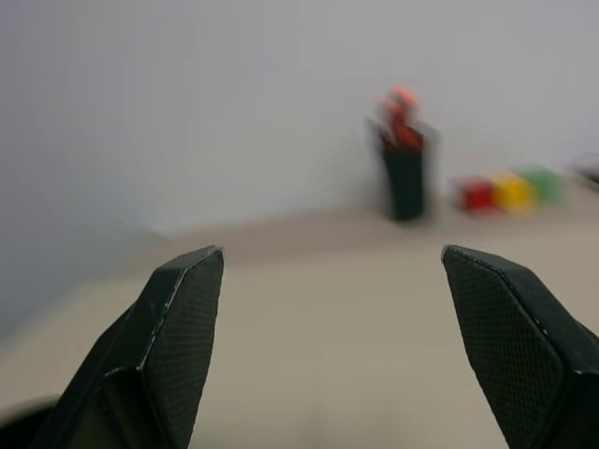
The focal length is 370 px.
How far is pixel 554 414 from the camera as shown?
59 mm

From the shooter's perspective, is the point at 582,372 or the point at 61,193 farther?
the point at 61,193

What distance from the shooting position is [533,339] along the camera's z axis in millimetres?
63

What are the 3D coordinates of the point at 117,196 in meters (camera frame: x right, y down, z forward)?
(-0.390, -0.063, 0.786)

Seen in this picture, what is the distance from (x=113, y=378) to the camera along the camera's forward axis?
0.185 feet

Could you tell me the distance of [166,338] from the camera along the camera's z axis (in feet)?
0.209

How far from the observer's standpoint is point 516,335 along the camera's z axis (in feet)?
0.222

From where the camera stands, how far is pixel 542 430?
61 millimetres

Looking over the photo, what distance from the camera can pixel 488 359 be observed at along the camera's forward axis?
0.255ft

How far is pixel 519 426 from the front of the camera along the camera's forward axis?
67mm

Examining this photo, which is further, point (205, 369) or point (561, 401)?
point (205, 369)

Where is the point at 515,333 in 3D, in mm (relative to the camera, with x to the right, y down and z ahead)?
(40, 20, 68)

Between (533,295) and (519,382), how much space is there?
1.6 cm

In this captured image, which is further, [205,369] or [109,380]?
[205,369]

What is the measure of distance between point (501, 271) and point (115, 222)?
2.796ft

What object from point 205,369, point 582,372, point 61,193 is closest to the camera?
point 582,372

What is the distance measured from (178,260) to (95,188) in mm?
815

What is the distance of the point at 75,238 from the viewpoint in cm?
82.6

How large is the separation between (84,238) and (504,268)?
914mm

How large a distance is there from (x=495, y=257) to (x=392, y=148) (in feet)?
1.514

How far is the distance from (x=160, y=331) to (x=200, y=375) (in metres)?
0.023

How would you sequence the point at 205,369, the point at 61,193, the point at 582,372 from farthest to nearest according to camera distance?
the point at 61,193, the point at 205,369, the point at 582,372

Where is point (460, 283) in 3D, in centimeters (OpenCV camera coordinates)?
(4.0, 1.4, 9.2)
